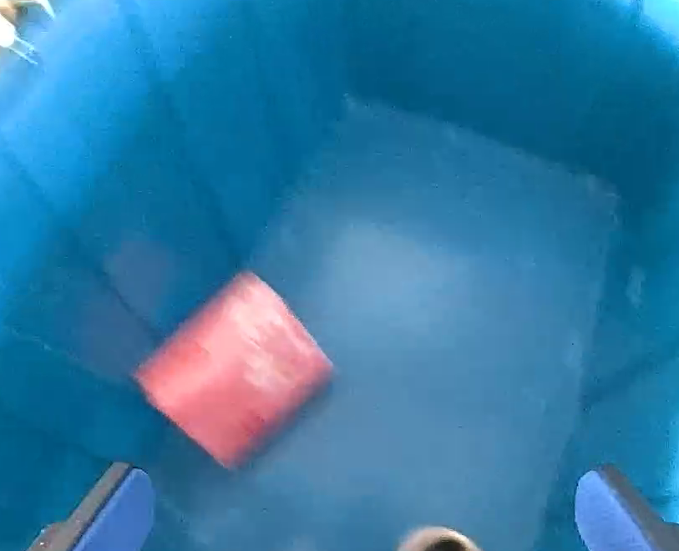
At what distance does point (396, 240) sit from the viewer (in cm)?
41.6

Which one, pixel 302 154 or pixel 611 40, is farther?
pixel 302 154

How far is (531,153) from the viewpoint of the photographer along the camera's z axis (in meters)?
0.437

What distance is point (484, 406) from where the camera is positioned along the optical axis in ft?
1.172

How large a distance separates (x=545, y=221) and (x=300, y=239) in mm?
207

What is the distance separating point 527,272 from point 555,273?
0.024 m

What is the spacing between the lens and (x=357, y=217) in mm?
428

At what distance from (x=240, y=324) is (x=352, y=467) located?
13.0 cm

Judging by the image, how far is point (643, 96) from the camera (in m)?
0.328

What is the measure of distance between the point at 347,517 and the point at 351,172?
11.13 inches

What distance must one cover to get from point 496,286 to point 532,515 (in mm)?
178

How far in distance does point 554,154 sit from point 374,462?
0.305m

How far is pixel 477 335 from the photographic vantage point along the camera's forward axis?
0.379m

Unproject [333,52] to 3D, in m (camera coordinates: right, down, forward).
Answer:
(-0.007, -0.187, 0.403)

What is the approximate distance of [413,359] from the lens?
376mm

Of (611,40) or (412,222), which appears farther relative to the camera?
(412,222)

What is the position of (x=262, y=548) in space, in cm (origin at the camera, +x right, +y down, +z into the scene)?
(-5.8, 19.5, 33.1)

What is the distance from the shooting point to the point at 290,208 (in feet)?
1.420

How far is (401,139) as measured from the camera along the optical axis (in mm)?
457

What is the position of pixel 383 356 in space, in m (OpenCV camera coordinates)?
(0.033, 0.060, 0.380)
